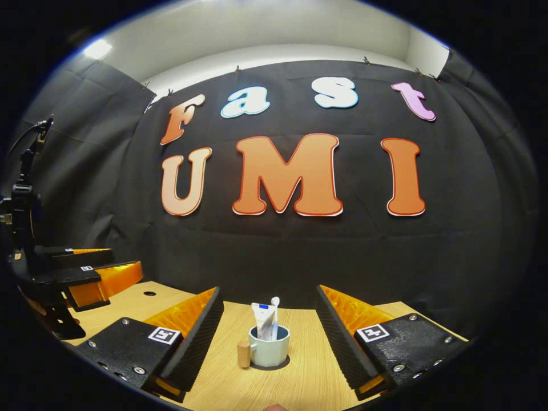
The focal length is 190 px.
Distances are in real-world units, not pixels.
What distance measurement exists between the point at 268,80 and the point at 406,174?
75.6 centimetres

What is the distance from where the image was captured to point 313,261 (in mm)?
527

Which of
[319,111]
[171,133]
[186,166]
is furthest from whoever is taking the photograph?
[171,133]

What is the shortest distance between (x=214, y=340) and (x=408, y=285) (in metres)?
0.611

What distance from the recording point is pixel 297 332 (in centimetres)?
35.9

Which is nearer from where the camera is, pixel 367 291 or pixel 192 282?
pixel 367 291

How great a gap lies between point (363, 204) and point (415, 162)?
26.9 cm

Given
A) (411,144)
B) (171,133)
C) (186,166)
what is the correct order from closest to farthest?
1. (411,144)
2. (186,166)
3. (171,133)

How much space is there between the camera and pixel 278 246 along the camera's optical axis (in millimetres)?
559

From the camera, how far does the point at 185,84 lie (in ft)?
2.872

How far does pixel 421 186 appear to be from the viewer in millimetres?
450

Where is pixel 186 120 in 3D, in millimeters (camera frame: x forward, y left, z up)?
(759, 434, 493)

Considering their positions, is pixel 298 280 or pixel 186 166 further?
pixel 186 166

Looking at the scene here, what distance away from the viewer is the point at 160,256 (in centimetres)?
68.8

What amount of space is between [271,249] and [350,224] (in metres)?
0.258

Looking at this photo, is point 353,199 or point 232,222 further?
point 232,222

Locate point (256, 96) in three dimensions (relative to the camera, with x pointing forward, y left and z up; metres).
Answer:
(0.681, 0.074, 0.557)

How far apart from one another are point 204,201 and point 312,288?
1.686ft

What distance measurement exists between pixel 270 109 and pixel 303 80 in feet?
0.832

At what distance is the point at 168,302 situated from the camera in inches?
18.45

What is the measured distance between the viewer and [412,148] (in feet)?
1.540

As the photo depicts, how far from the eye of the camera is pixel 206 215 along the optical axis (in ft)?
2.101

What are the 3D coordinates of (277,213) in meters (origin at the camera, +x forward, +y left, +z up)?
(0.570, -0.012, -0.027)
